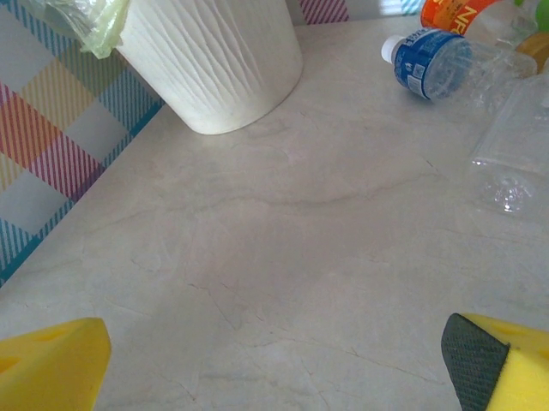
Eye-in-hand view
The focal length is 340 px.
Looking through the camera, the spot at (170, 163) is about 52 cm away.
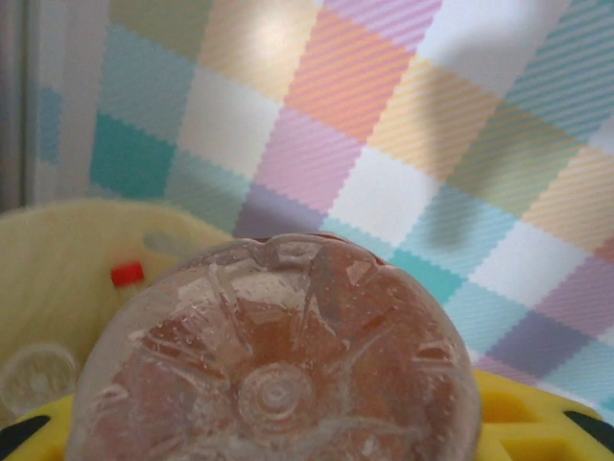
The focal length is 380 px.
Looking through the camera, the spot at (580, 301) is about 42 cm away.
